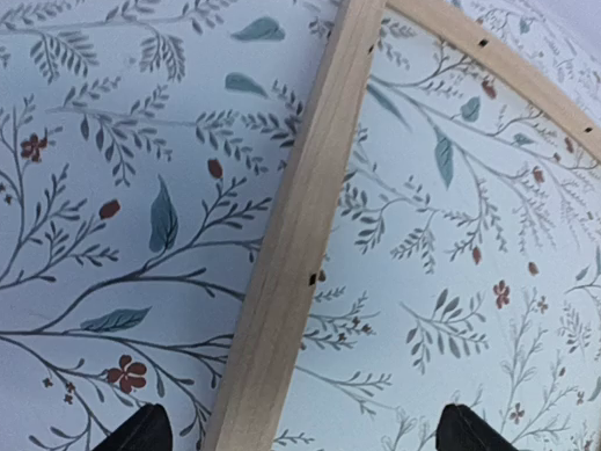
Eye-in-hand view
dist the point at (x=46, y=369) to the point at (x=93, y=104) (cm) ... 11.8
which farther the point at (x=319, y=56) vs the point at (x=46, y=369) ... point at (x=319, y=56)
range to the point at (x=93, y=104) (cm) ... 16.0
